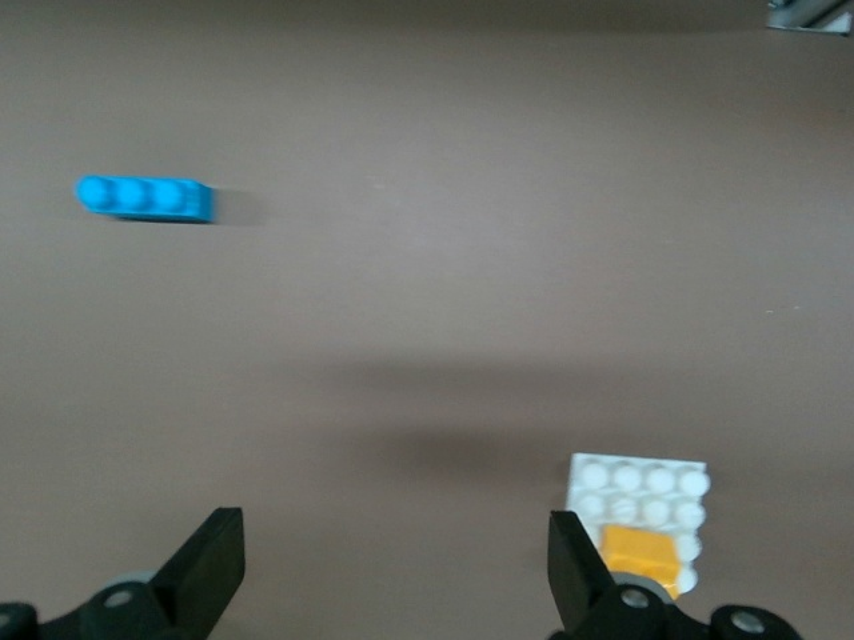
To bring the blue brick at (123, 196) to the horizontal middle of the image, push it to the right.
The side of the image the blue brick at (123, 196) must move toward to reach the yellow block at (638, 552) is the right.
Vertical direction in the photo, the yellow block at (638, 552) to the blue brick at (123, 196): up.
